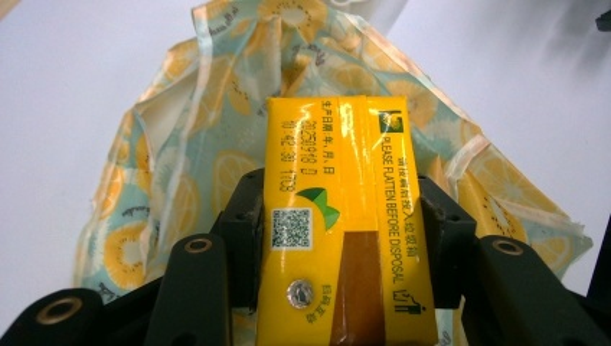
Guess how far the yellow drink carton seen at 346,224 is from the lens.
3.2 inches
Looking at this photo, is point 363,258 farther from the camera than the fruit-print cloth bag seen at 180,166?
Nope
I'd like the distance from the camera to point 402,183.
3.4 inches
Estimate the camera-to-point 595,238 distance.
8.4 inches
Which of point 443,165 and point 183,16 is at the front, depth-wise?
Point 443,165
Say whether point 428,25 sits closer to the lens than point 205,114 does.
Nope
